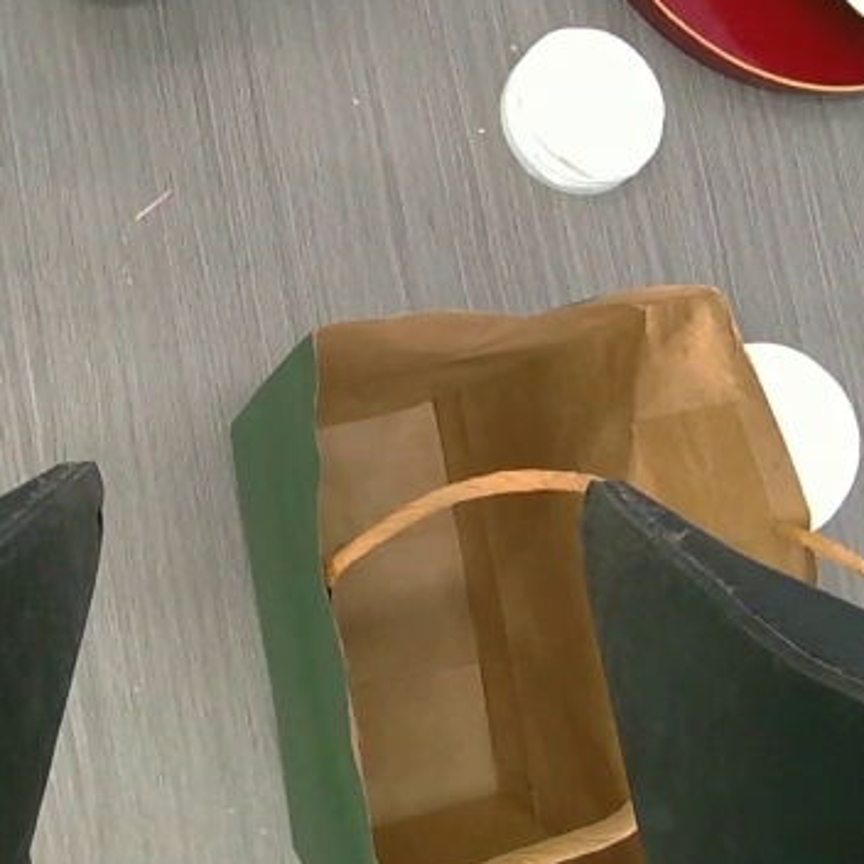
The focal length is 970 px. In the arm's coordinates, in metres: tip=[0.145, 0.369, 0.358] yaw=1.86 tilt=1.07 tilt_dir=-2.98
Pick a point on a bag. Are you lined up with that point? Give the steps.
Bag: pixel (462, 823)
Where the gripper would land, going straight down: (194, 535)
Error right in the image: about 0.134 m
Error up in the image: about -0.138 m
Image right, in the arm's axes = (cos(yaw), sin(yaw)) = (cos(1.86), sin(1.86)) = (-0.285, 0.958)
Image up, in the arm's axes = (-sin(yaw), cos(yaw)) = (-0.958, -0.285)
Move = error right * image right + error up * image up = 0.134 * (-0.285, 0.958) + (-0.138) * (-0.958, -0.285) = (0.094, 0.168) m
New position = tip + move = (0.145, 0.369) + (0.094, 0.168) = (0.239, 0.537) m
Distance to move = sqrt(0.094^2 + 0.168^2) = 0.193 m
Lined up (within 0.02 m)? 0.193 >= 0.02, so no
